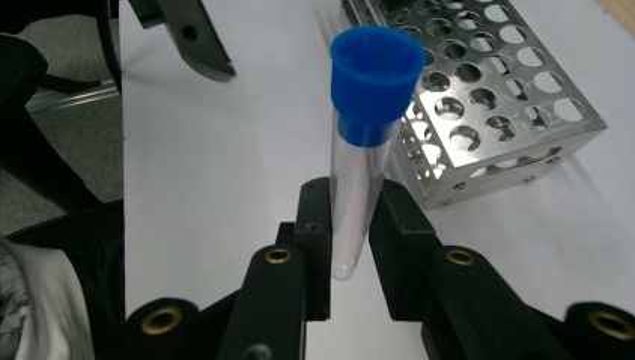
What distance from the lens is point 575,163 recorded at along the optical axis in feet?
0.877

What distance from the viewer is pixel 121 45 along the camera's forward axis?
0.359 metres

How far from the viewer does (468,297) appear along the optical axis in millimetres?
56

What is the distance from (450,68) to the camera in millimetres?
224

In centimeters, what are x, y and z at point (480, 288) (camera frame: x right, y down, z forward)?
(2.9, 1.9, 5.8)

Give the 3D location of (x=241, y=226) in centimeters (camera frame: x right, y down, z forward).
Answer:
(-6.1, 3.8, 26.4)

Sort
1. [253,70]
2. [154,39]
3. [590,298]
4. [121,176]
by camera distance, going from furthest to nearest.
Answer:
[121,176], [154,39], [253,70], [590,298]

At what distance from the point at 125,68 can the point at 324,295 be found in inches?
14.48

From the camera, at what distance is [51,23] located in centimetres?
140.5

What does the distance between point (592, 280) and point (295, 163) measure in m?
0.236

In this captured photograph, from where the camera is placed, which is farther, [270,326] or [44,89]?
[44,89]

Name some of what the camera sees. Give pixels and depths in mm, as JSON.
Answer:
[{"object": "metal rack", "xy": [495, 95], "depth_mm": 212}]

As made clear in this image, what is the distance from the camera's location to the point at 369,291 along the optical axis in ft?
0.776

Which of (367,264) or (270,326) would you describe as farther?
(367,264)

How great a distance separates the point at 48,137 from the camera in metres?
1.143

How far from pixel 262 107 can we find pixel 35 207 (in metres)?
1.146

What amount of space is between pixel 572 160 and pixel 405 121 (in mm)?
147

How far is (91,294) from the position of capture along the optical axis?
35.2 cm
